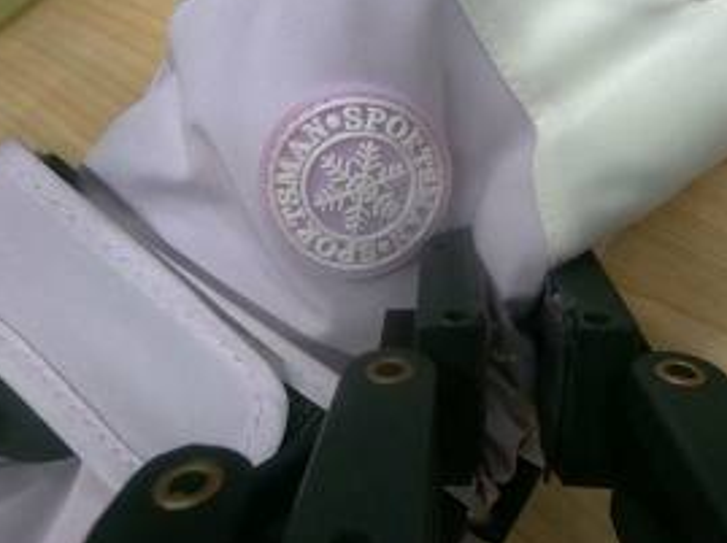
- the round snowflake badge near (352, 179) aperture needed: 2.7 centimeters
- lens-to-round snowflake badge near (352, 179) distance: 8.9 centimeters
